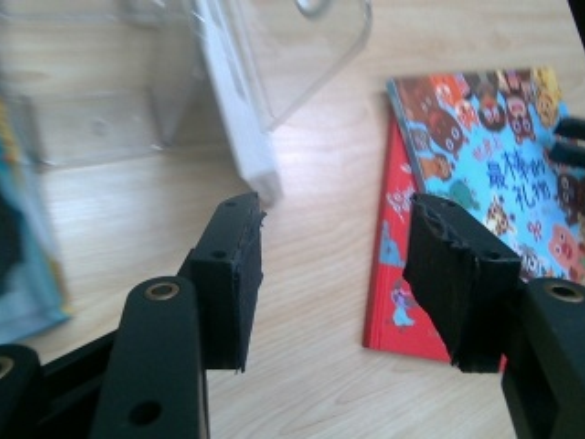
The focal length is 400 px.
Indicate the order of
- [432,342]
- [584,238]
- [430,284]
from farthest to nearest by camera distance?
1. [584,238]
2. [432,342]
3. [430,284]

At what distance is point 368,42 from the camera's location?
1.265ft

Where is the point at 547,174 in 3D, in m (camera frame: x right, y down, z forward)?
(0.284, -0.050, 0.436)

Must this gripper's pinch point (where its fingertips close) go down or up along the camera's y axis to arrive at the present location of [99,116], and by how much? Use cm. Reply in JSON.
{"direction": "up", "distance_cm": 7.2}

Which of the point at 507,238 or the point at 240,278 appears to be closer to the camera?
the point at 240,278

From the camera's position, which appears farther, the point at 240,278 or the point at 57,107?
the point at 57,107

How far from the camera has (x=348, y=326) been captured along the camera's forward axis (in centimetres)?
31.9

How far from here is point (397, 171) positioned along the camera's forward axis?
356 mm

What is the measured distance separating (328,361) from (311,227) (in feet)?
0.344

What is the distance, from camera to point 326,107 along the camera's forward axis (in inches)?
13.74

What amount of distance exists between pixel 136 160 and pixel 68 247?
0.234ft

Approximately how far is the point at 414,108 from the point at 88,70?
267 mm

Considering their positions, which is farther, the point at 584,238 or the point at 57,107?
the point at 584,238

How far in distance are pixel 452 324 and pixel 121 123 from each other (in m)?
0.259

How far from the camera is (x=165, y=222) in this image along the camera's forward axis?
27.4 cm

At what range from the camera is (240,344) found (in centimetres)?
8.1

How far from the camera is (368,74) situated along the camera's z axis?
1.240 ft

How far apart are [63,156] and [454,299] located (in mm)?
256

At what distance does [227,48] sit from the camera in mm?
177

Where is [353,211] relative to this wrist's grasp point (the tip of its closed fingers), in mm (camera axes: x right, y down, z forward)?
(42, -9, 230)

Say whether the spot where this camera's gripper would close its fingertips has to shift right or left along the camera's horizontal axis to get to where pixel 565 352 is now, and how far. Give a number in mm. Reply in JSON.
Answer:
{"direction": "right", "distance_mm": 28}

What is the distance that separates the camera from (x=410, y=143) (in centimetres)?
35.6

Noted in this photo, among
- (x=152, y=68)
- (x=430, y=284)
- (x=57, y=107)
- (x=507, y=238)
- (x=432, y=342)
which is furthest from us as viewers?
(x=507, y=238)

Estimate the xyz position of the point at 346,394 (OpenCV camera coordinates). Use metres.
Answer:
(0.042, 0.136, 0.308)

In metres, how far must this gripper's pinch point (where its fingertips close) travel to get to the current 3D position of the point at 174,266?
0.186

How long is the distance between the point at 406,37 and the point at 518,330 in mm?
405

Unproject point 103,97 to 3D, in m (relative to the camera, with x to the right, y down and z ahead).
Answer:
(-0.129, -0.083, 0.271)
